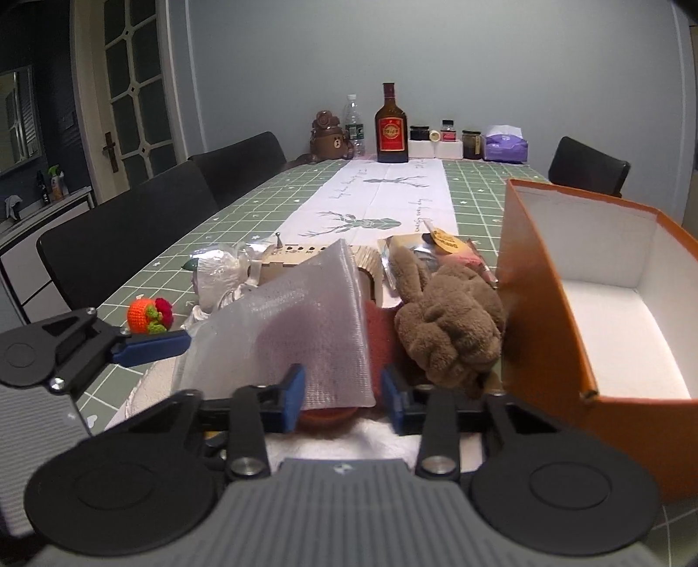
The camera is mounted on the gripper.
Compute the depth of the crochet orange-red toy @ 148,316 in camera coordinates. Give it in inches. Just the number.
11.7
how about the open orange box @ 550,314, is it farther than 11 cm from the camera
Yep.
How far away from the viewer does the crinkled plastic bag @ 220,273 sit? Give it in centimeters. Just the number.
30.9
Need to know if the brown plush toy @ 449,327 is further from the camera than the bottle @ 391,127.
Nope.
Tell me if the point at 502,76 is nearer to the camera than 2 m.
Yep.
